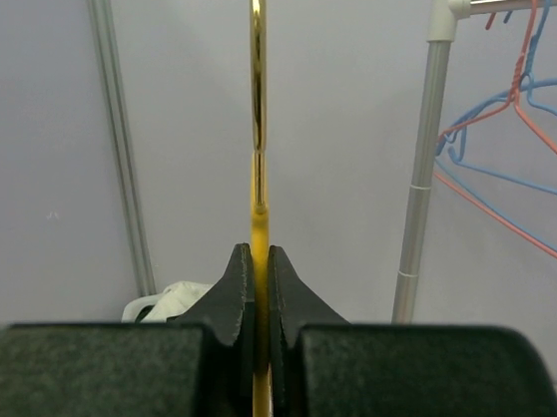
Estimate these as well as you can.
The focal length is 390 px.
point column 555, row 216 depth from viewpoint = 21.9 inches
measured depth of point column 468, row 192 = 23.4 inches
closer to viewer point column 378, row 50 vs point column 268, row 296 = point column 268, row 296
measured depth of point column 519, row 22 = 20.2 inches
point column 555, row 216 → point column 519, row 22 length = 10.6 inches
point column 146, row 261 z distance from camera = 36.5 inches
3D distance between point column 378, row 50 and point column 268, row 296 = 22.8 inches
